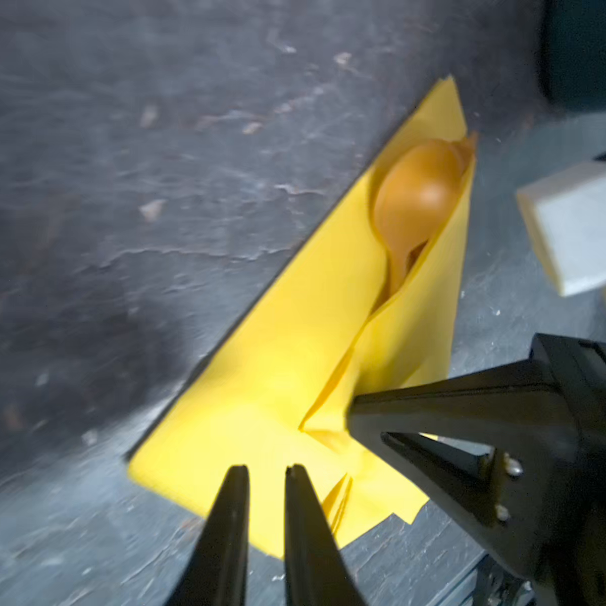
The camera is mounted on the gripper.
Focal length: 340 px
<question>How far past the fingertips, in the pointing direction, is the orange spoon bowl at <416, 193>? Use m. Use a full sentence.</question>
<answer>In the pointing direction, the distance still to close between the jaws and the orange spoon bowl at <416, 193> is 0.084 meters.</answer>
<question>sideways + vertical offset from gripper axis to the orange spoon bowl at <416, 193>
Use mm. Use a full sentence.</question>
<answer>The sideways and vertical offset from the gripper's axis to the orange spoon bowl at <416, 193> is 66 millimeters right and 58 millimeters up.</answer>
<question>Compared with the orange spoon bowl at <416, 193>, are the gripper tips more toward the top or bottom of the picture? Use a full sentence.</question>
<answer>The gripper tips are nearer the bottom of the picture than the orange spoon bowl at <416, 193>.</answer>
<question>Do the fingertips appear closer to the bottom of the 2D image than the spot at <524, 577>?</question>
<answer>No.</answer>
